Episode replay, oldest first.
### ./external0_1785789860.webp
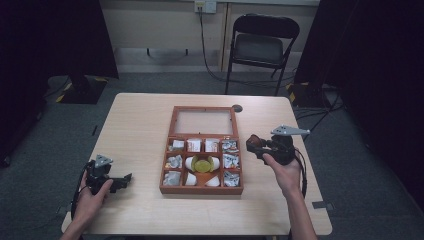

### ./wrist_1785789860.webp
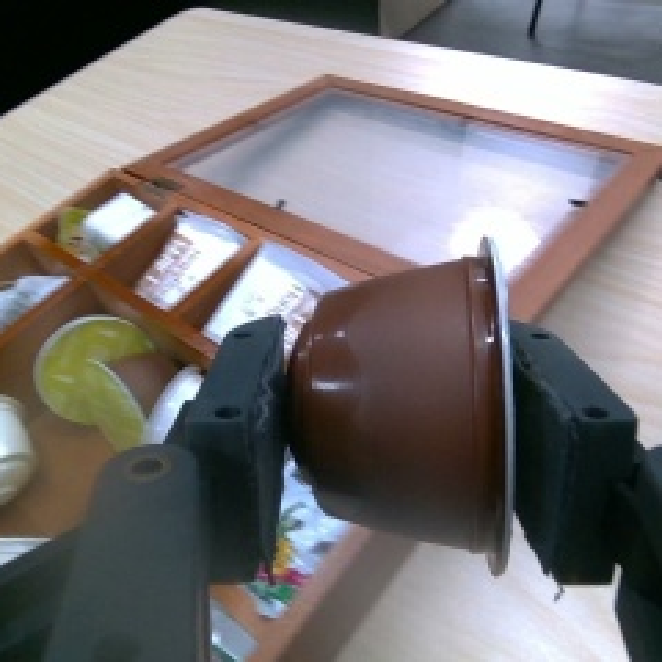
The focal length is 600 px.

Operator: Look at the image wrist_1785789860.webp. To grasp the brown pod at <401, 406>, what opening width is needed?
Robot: 31 mm
